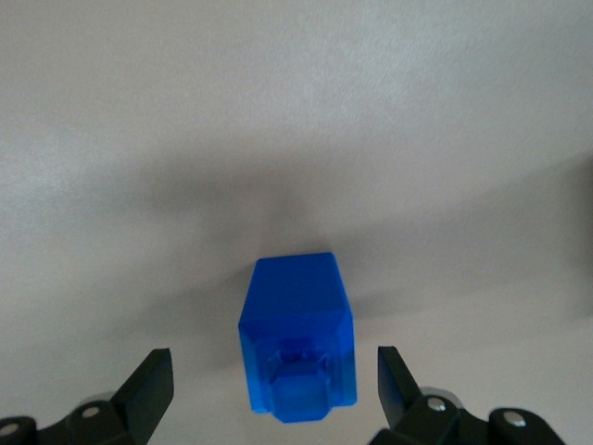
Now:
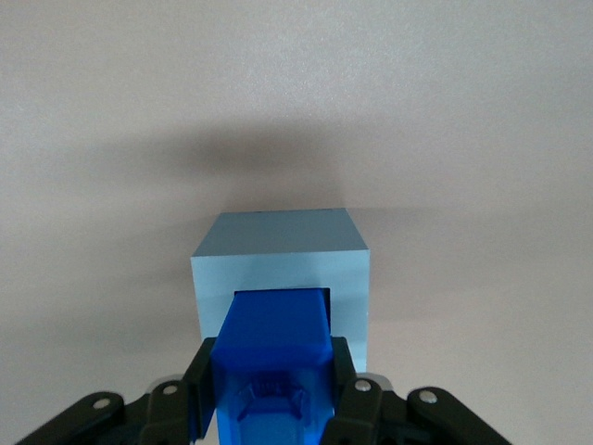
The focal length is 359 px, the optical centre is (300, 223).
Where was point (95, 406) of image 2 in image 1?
on the gripper
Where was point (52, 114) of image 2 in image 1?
[411, 51]
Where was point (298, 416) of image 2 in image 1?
moved
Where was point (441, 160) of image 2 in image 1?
out of view
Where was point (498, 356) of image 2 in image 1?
out of view
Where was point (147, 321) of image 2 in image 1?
[498, 311]
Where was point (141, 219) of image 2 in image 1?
[507, 175]
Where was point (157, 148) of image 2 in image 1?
[538, 76]
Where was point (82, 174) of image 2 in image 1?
[439, 127]
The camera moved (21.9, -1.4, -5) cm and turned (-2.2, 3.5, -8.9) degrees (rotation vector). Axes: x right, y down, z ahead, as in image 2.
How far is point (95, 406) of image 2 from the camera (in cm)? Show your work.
Match in image 1: it moves with the camera, so can't triangulate
Depth ≈ 9.9 cm
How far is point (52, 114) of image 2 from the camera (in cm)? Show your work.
Match in image 1: (411, 51)
Lens distortion: small
Without the rotation = (411, 51) rotated by (2.2, -3.5, 8.9) degrees = (415, 55)
Disparity in x = 415 - 52 = 363 px
Pixels from centre = 415 - 300 = 115 px
Depth = (focal length × move right - pixels from centre × move ahead) / disparity = (359 × 21.9 - 115 × (-5)) / 363 = (7862.1 - (-575)) / 363 = 8437.1 / 363 = 23.2 cm
